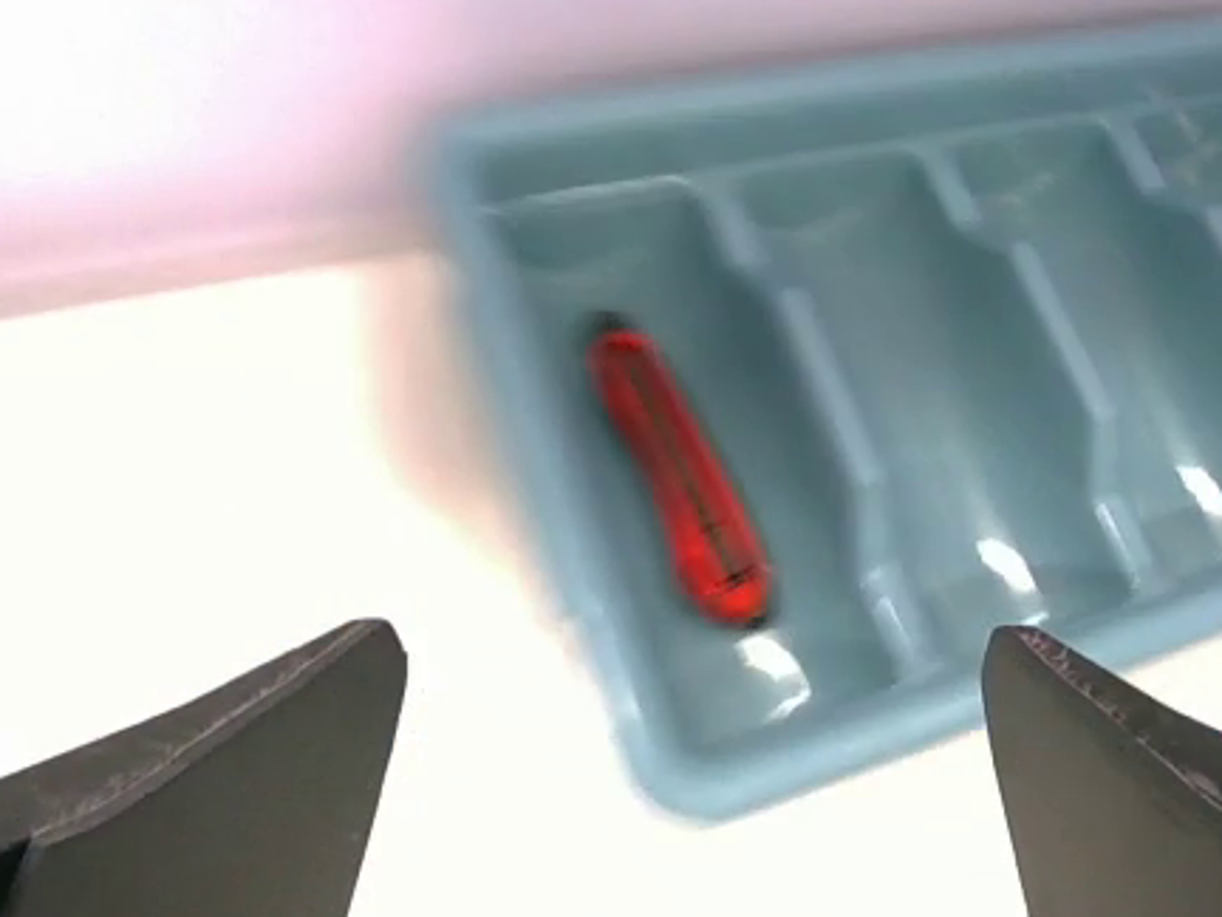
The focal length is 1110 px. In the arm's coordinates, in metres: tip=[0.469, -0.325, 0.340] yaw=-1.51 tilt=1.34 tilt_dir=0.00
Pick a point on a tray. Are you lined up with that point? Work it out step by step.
Tray: pixel (773, 774)
Spot straight below the gripper: (491, 911)
Gap right in the image ≈ 0.082 m
Gap up in the image ≈ 0.038 m
Image right, in the arm's axes = (cos(yaw), sin(yaw)) = (cos(-1.51), sin(-1.51)) = (0.061, -0.998)
Image up, in the arm's axes = (-sin(yaw), cos(yaw)) = (0.998, 0.061)
Move = gap right × image right + gap up × image up = 0.082 × (0.061, -0.998) + 0.038 × (0.998, 0.061) = (0.043, -0.080) m
Target = tip + move = (0.469, -0.325) + (0.043, -0.080) = (0.512, -0.405) m
Distance to move = √(0.043² + (-0.080)²) = 0.091 m
Lined up (within 0.02 m)? 0.091 ≥ 0.02, so no
